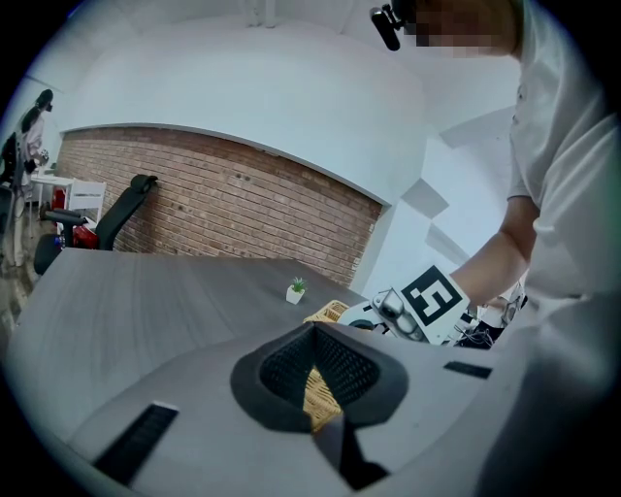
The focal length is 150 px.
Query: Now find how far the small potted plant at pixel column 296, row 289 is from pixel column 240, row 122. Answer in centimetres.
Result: 109.0
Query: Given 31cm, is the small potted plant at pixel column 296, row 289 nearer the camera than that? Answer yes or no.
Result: no
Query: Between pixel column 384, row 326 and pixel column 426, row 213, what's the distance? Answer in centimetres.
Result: 126.4
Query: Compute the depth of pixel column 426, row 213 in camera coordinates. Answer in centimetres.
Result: 101.4
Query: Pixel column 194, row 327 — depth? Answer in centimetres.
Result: 24.1
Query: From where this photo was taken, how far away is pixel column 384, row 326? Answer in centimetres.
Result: 17.1
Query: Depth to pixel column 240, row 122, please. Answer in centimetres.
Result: 73.5
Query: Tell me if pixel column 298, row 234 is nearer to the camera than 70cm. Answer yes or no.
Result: no
